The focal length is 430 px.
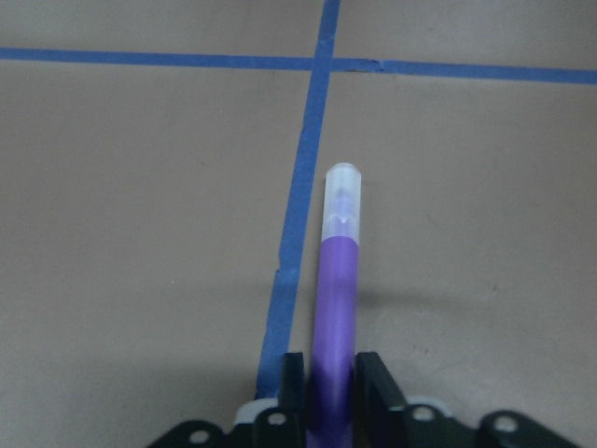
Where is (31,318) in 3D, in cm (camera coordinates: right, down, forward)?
(-11.2, 3.9, 17.9)

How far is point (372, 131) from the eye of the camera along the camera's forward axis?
0.215 metres

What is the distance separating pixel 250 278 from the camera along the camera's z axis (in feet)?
0.596

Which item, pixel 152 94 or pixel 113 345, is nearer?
pixel 113 345

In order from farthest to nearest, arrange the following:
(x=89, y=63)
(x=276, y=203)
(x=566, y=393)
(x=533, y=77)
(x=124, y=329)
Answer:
1. (x=89, y=63)
2. (x=533, y=77)
3. (x=276, y=203)
4. (x=124, y=329)
5. (x=566, y=393)

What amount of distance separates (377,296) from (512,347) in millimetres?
53

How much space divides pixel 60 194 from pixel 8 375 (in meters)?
0.084

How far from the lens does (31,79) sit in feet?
0.821

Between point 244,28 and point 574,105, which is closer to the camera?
point 574,105

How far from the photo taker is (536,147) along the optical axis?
20.4 cm

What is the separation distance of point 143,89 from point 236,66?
53mm

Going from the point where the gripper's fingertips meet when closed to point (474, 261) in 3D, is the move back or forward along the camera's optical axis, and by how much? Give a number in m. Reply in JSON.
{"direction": "forward", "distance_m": 0.019}

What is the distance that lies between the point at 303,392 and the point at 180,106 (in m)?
0.167

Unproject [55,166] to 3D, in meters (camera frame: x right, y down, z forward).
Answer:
(-0.124, -0.030, 0.218)

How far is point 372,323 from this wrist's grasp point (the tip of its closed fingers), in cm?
2.6

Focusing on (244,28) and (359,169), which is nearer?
(359,169)

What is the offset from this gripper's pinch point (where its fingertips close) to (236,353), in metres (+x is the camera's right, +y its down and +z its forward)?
(-0.037, -0.008, 0.007)

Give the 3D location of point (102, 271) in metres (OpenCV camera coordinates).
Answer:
(-0.086, 0.020, 0.188)

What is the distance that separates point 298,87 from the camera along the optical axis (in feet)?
0.764

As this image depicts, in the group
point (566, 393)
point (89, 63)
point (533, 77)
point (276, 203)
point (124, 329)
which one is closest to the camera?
point (566, 393)

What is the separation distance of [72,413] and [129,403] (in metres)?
0.021

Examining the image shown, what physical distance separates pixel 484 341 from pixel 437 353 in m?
0.018

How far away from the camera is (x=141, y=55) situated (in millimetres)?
253

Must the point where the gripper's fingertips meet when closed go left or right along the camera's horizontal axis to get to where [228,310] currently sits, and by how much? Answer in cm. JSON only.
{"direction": "left", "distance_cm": 4.2}

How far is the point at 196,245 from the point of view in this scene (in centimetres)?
19.1

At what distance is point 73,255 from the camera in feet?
0.632

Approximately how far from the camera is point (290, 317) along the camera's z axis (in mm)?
173
